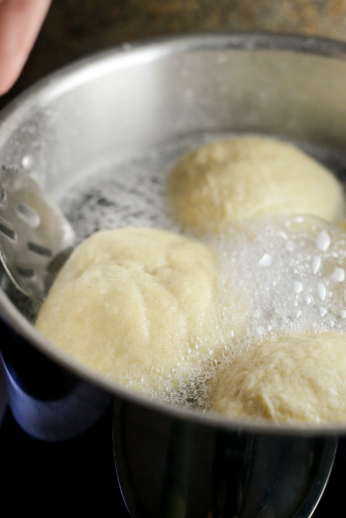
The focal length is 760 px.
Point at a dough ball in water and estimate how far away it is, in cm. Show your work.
Position in the image: (135, 306)
Edges: (40, 312), (214, 300)
Span in pixels = sqrt((214 - 40)**2 + (312 - 300)**2) = 174 px
True span ~ 9.3 cm
Distance from the camera = focal length * true span / span in pixels = 760 * 9.3 / 174 = 40.6 cm
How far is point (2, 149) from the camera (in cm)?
42.8
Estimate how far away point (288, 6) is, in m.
0.526
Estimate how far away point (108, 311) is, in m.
0.397
